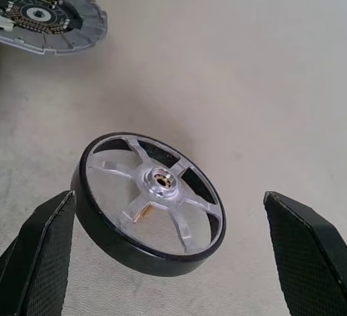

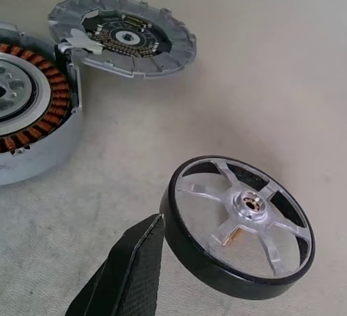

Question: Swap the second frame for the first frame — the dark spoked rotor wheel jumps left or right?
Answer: left

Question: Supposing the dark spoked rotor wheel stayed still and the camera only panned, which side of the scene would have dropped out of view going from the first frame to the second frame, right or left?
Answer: right

